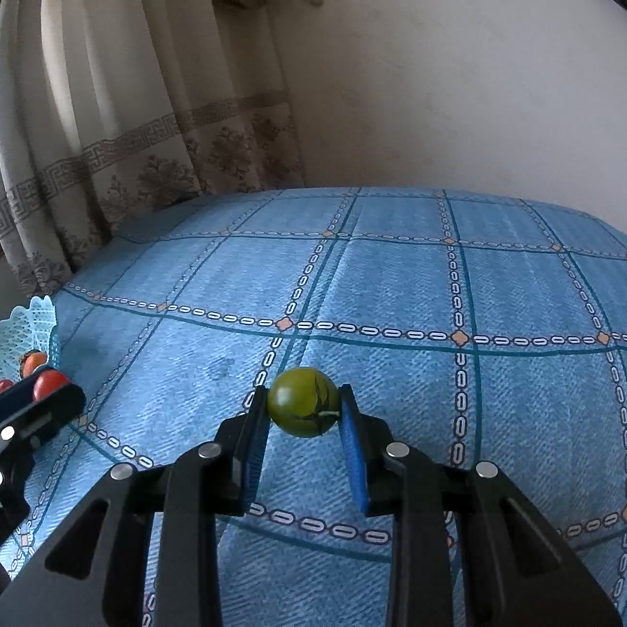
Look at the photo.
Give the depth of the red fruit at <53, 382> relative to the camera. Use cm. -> Depth: 10.6 cm.
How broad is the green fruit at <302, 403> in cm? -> Around 2.6 cm across.
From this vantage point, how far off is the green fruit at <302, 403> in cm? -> Somewhere near 10.0 cm.
